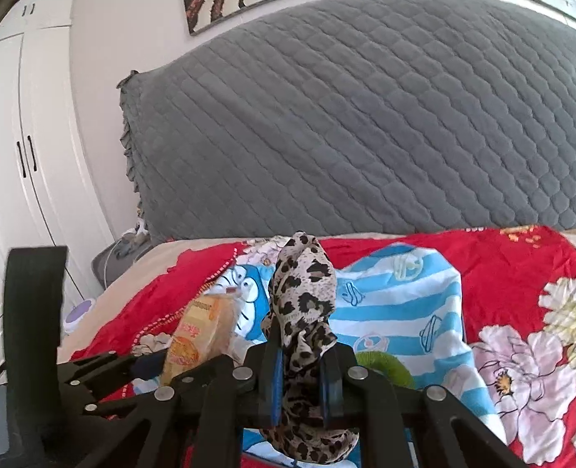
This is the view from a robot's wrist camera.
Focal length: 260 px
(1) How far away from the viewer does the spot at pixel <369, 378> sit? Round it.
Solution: Depth: 7cm.
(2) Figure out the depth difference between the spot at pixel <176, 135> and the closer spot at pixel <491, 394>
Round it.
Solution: Roughly 48cm.
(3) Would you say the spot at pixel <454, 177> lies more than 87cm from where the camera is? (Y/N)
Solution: N
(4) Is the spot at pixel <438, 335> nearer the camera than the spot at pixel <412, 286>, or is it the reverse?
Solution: The nearer one is the spot at pixel <438, 335>.
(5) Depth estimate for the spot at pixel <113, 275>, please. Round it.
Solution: 83cm or so.
